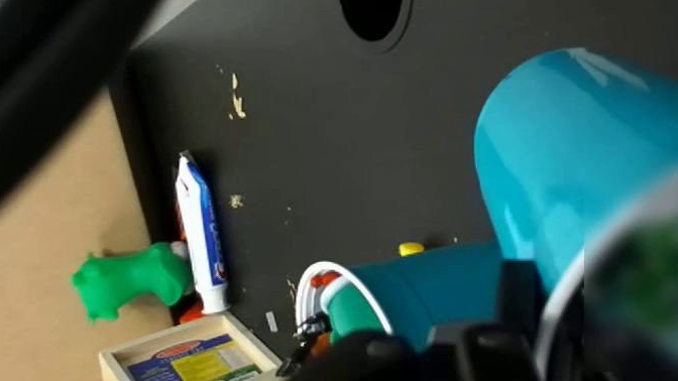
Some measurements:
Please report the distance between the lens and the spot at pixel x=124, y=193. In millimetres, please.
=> I'd say 875 mm.
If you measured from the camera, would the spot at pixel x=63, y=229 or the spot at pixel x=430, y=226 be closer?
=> Looks like the spot at pixel x=430, y=226.
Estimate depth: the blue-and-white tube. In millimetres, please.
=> It's 778 mm away.
